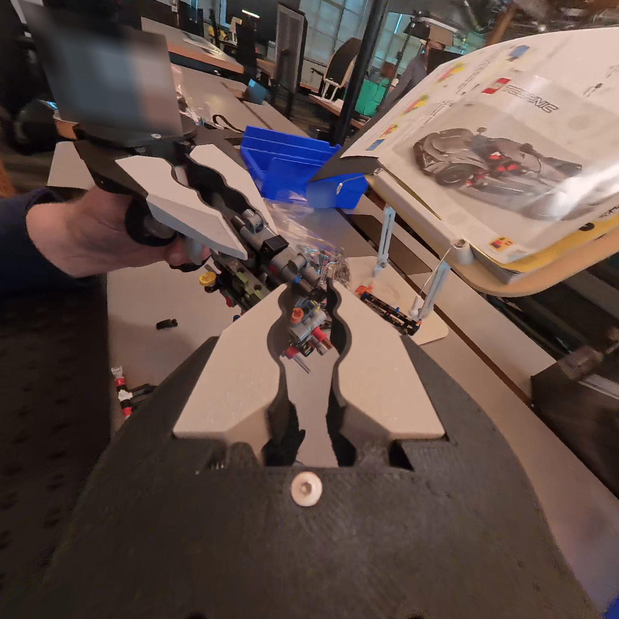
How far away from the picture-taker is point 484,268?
0.920 feet

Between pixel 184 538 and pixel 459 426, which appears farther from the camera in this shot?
pixel 459 426

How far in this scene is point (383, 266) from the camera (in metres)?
0.521

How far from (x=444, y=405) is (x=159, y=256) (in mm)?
260

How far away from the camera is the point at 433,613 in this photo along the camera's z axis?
1.44 inches

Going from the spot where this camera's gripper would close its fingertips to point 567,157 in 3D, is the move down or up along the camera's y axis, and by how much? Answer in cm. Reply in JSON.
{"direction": "up", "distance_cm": 14.6}

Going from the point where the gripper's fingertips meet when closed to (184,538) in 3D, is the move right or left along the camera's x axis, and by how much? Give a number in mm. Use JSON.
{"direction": "left", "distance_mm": 21}

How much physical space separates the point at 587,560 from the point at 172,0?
24.725 feet

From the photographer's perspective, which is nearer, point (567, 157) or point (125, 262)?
point (125, 262)

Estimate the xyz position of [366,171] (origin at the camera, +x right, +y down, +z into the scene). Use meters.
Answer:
(0.095, -0.230, 0.432)

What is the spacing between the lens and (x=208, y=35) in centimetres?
472.3

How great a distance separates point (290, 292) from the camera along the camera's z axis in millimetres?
126

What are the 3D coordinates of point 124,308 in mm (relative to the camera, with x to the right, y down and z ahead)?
(-227, -2, 319)

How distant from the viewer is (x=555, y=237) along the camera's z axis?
23.6 cm

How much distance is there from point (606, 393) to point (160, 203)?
1.663 feet

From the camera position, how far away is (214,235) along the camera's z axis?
0.145 metres

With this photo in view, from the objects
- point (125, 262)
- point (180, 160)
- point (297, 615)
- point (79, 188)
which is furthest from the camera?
point (79, 188)

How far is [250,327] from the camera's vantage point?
97 millimetres

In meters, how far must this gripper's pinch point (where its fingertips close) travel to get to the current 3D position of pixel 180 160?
0.142

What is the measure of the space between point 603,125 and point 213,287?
1.399ft

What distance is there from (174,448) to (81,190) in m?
0.581

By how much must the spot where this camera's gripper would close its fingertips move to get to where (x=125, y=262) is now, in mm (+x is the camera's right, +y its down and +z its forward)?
(-177, -31, 97)

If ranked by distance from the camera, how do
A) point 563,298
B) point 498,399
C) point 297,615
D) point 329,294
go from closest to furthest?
point 297,615 < point 329,294 < point 498,399 < point 563,298

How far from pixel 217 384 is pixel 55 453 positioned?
0.221 m

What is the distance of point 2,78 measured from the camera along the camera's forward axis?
2.792 ft

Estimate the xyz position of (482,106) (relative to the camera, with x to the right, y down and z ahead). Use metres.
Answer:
(0.230, -0.269, 0.345)
